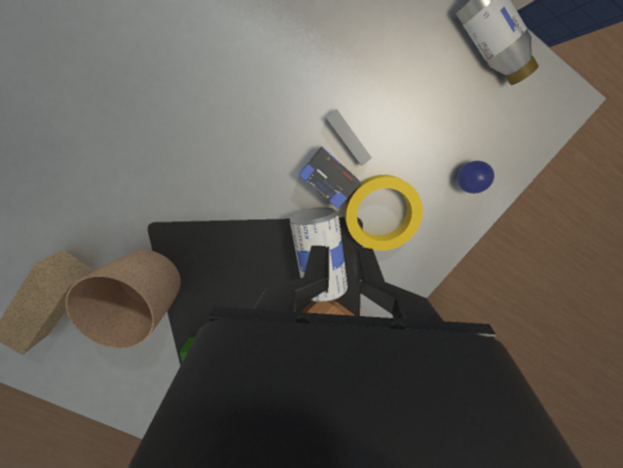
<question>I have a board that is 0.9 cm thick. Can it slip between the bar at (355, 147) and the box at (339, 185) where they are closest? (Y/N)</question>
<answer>Y</answer>
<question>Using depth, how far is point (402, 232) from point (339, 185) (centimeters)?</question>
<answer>11.6</answer>
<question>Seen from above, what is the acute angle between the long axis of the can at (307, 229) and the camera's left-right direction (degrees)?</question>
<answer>81</answer>
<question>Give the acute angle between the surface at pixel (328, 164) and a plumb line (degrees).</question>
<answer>90</answer>
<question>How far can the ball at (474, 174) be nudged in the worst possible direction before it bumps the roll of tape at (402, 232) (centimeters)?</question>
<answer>5.3</answer>
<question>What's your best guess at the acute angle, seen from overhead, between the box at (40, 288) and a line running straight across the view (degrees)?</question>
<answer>48</answer>
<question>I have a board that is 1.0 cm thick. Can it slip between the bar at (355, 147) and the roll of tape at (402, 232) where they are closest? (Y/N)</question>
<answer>Y</answer>
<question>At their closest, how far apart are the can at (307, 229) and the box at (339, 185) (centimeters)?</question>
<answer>0.4</answer>
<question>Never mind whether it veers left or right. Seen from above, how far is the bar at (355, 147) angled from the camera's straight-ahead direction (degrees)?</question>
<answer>41</answer>
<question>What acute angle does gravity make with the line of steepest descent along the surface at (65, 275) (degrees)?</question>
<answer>1</answer>
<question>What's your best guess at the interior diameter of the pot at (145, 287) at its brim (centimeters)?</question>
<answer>10.8</answer>
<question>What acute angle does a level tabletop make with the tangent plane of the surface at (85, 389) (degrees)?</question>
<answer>0</answer>
